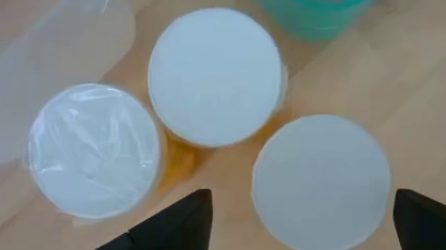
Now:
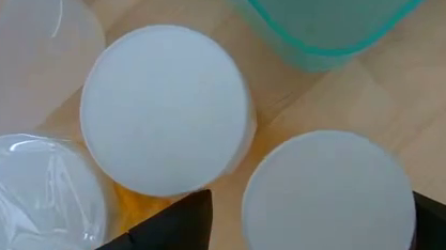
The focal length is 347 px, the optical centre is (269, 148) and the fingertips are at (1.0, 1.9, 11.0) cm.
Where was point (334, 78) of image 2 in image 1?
[337, 46]
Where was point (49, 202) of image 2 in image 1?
[114, 137]
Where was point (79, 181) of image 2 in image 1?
[138, 120]
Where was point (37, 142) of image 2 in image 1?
[104, 89]
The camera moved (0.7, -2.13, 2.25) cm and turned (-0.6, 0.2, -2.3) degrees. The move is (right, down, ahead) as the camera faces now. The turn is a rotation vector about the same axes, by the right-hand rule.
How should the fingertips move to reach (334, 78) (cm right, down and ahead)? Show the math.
Same point in image 1: (337, 46)
Lens distortion: small
With the camera's turn undone = (337, 46) rotated by (0.6, -0.2, 2.3) degrees = (340, 45)
Parallax in y = 45 - 78 = -33 px
Pixels from centre = 45 - 148 = -103 px
Depth = (focal length * move down - pixels from centre * move ahead) / parallax = (347 * (-2.13) - (-103) * 2.25) / (-33) = (-739.11 - (-231.75)) / (-33) = -507.36 / (-33) = 15.4 cm
Right of the camera = (x - centre x) * depth / focal length = (334 - 269) * 15.4 / 347 = 2.9 cm
Down from the camera = (y - centre y) * depth / focal length = (78 - 148) * 15.4 / 347 = -3.1 cm
Offset = (right, down, depth) - fingertips = (2.9, -3.1, 15.4) - (1.0, 1.9, 11.0) = (1.9, -5.0, 4.4) cm
Would the fingertips close on that exact spot? no
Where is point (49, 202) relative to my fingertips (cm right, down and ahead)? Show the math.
Same point in image 1: (114, 137)
Lens distortion: small
With the camera's turn undone = (114, 137) rotated by (0.6, -0.2, 2.3) degrees = (113, 127)
Parallax in y = 127 - 202 = -75 px
Pixels from centre = 127 - 148 = -21 px
Depth = (focal length * move down - pixels from centre * move ahead) / parallax = (347 * (-2.13) - (-21) * 2.25) / (-75) = (-739.11 - (-47.25)) / (-75) = -691.86 / (-75) = 9.2 cm
Right of the camera = (x - centre x) * depth / focal length = (49 - 269) * 9.2 / 347 = -5.8 cm
Down from the camera = (y - centre y) * depth / focal length = (202 - 148) * 9.2 / 347 = 1.4 cm
Offset = (right, down, depth) - fingertips = (-5.8, 1.4, 9.2) - (1.0, 1.9, 11.0) = (-6.8, -0.5, -1.8) cm
Would the fingertips close on that exact spot? no
